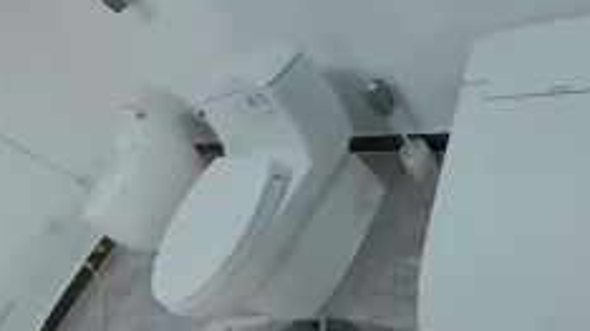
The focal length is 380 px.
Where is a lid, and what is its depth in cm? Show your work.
Pixel: (225, 213)
Edges: (157, 296), (267, 158)
Apparent span = sqrt((267 - 157)^2 + (296 - 158)^2) = 176 px
Real span: about 45.5 cm
Depth = focal length * real span / apparent span = 380 * 45.5 / 176 = 98.2 cm
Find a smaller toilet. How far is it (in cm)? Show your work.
Pixel: (276, 216)
Edges: (246, 309), (315, 66)
Apparent span = sqrt((315 - 246)^2 + (309 - 66)^2) = 253 px
Real span: about 66.9 cm
Depth = focal length * real span / apparent span = 380 * 66.9 / 253 = 100.5 cm
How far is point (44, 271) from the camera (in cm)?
197.2
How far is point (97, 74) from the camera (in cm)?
219.5
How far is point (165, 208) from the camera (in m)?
1.718
